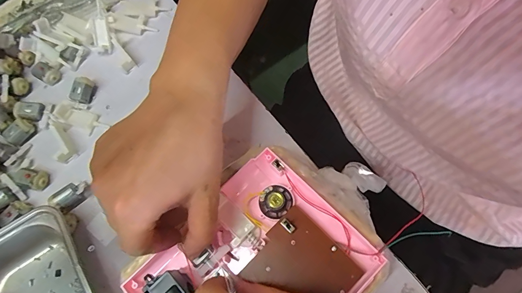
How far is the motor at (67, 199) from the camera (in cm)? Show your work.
Edges: (53, 206), (87, 182)
Real size ≈ 4.1 cm
Size in the image = sqrt((87 - 53)^2 + (206 - 182)^2) = 42 px
Focal length ≈ 330 px
Depth = focal length * real size / size in the image = 330 * 4.1 / 42 = 32.2 cm
